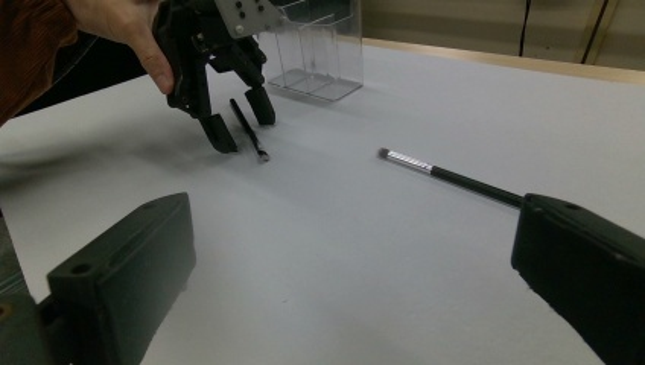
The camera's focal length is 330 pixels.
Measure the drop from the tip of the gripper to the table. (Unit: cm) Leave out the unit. 9.2
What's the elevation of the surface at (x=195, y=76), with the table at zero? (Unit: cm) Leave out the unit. 7.5
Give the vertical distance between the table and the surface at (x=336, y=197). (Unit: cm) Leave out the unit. 0.0
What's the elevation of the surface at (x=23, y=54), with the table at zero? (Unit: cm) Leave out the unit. 11.0
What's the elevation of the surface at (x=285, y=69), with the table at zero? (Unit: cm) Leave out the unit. 2.9
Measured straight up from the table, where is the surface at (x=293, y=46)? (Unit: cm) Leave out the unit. 5.9
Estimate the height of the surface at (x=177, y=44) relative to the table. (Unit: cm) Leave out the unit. 10.2
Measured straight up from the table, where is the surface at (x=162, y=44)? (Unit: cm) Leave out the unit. 10.4
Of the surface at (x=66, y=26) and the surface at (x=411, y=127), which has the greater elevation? surface at (x=66, y=26)
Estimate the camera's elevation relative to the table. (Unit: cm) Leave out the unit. 16.7
